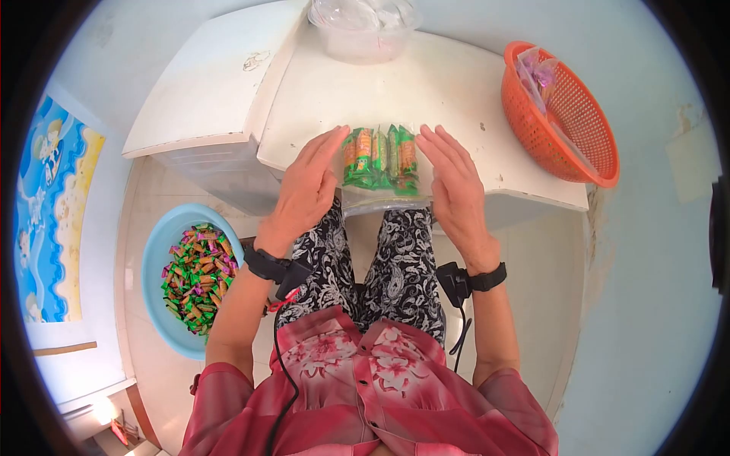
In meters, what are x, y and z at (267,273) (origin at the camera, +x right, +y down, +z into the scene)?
(-0.142, 0.051, 0.294)

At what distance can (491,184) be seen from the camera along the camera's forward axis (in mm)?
376

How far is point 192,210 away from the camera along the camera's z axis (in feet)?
1.739

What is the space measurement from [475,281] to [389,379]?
0.184m

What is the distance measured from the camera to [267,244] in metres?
0.292

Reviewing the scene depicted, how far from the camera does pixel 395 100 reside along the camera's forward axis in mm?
385

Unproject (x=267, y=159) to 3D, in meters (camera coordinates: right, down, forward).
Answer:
(-0.174, -0.127, 0.347)

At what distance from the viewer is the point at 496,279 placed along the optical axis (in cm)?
28.9

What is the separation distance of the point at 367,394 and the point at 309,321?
0.234 m

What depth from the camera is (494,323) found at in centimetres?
30.0

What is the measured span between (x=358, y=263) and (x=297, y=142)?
0.723 meters

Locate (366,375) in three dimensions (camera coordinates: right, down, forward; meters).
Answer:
(-0.009, 0.193, 0.281)

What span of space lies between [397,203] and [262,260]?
0.641 feet

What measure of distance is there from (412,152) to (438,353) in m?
0.403

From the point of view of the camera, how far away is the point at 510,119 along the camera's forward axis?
36.5cm

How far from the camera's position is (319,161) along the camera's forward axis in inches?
10.86

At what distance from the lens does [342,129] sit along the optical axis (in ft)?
0.935
